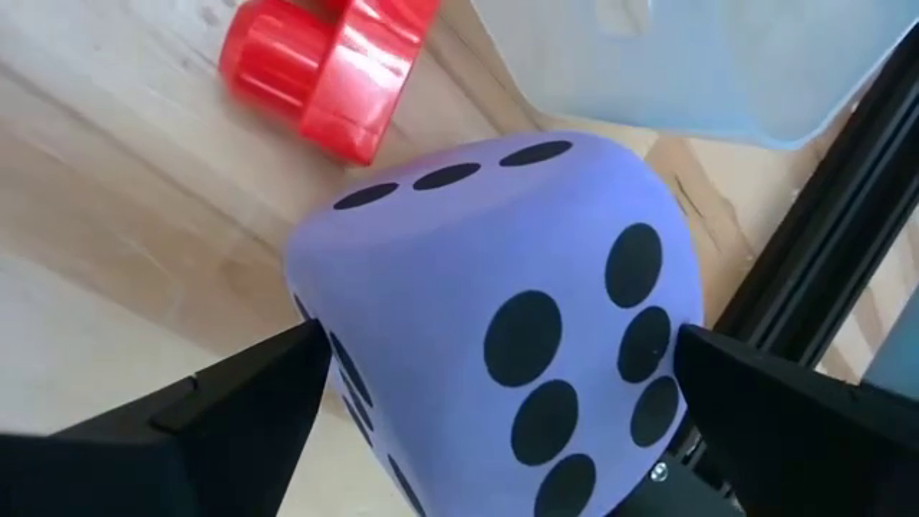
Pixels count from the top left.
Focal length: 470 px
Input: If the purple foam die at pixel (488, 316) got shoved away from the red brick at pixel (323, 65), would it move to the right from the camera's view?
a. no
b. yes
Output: b
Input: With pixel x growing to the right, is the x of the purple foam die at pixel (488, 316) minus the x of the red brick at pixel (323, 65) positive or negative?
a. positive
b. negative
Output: a
